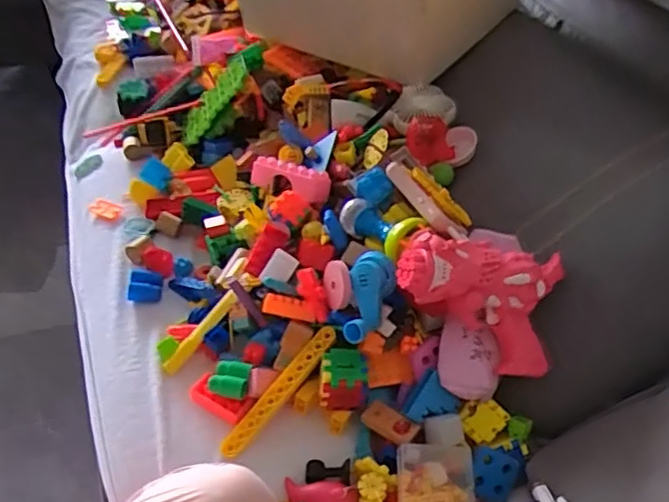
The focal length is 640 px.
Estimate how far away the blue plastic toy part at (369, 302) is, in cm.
70.0
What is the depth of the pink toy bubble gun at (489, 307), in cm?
69.8
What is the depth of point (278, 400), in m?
0.698
